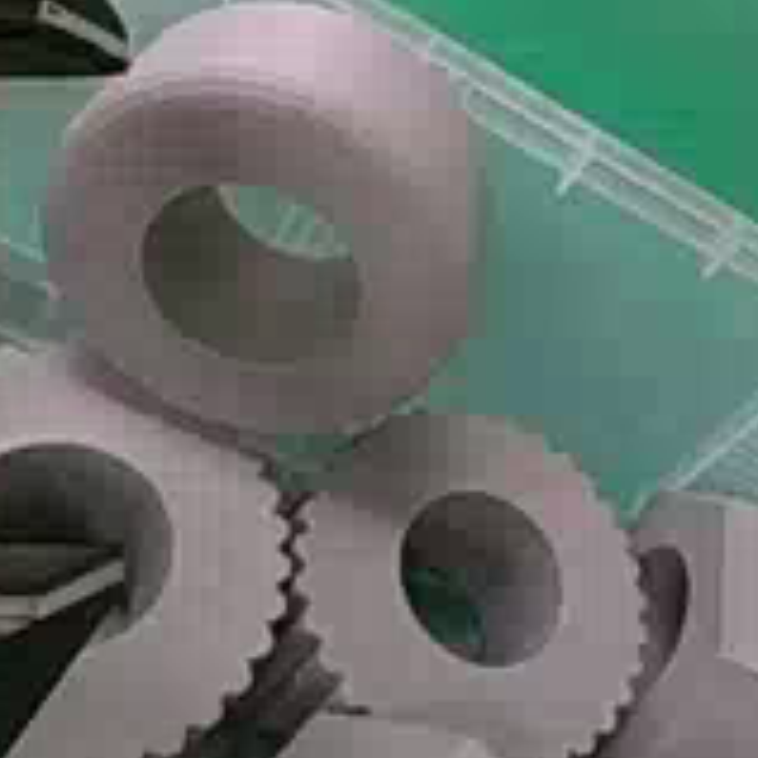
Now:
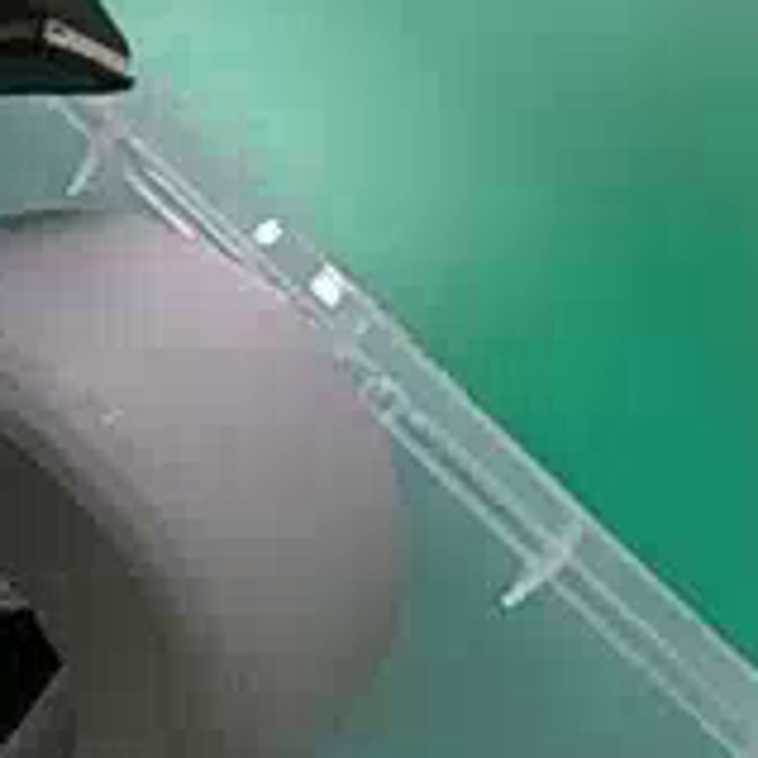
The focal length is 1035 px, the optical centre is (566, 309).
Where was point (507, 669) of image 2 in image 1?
[564, 240]
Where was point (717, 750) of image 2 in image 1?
[697, 251]
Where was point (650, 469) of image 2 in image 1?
hidden
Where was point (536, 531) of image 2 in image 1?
[566, 146]
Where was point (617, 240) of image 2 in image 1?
out of view
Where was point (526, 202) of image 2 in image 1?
out of view
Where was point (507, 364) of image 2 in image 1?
hidden
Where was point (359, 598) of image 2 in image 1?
[485, 200]
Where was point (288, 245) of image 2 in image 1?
out of view
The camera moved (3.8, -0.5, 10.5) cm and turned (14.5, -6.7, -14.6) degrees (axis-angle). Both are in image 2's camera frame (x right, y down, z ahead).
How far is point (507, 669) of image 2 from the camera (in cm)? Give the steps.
Same point in image 1: (564, 240)
Lens distortion: small
Without the rotation = (564, 240) rotated by (-14.5, 6.7, 14.6) degrees = (670, 520)
Parallax in x = 670 - 507 = 163 px
Pixels from centre = 670 - 566 = 104 px
Depth = (focal length * move right - pixels from centre * move ahead) / parallax = (1035 * 3.8 - 104 * 10.5) / 163 = (3933 - 1092) / 163 = 2841 / 163 = 17.4 cm
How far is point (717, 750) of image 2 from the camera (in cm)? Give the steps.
Same point in image 1: (697, 251)
Lens distortion: small
Without the rotation = (697, 251) rotated by (-14.5, 6.7, 14.6) degrees = (803, 568)
Parallax in y = 568 - 750 = -182 px
Pixels from centre = 568 - 309 = 259 px
Depth = (focal length * move down - pixels from centre * move ahead) / parallax = (1035 * (-0.5) - 259 * 10.5) / (-182) = (-517.5 - 2719.5) / (-182) = -3237 / (-182) = 17.8 cm
